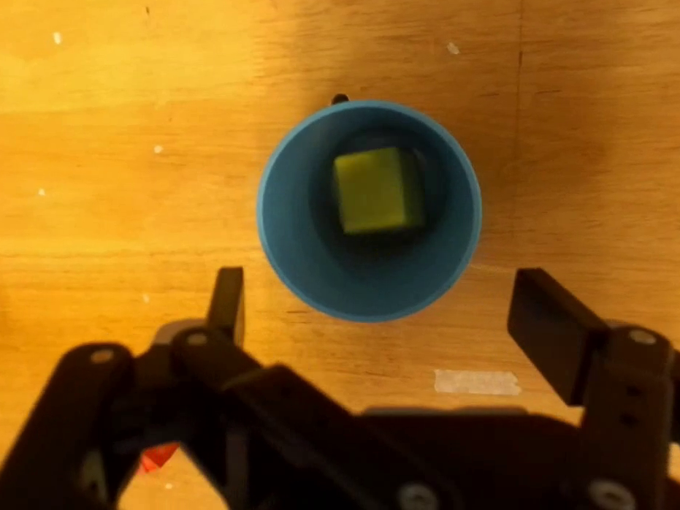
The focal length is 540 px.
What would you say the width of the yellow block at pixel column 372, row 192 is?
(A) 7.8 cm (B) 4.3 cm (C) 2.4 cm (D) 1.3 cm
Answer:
B
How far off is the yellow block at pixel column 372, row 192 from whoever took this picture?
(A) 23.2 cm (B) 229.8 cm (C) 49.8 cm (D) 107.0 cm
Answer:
A
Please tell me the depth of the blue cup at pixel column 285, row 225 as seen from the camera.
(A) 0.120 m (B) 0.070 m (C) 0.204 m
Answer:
C
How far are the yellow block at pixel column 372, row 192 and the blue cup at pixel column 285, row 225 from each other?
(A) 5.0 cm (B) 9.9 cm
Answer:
A
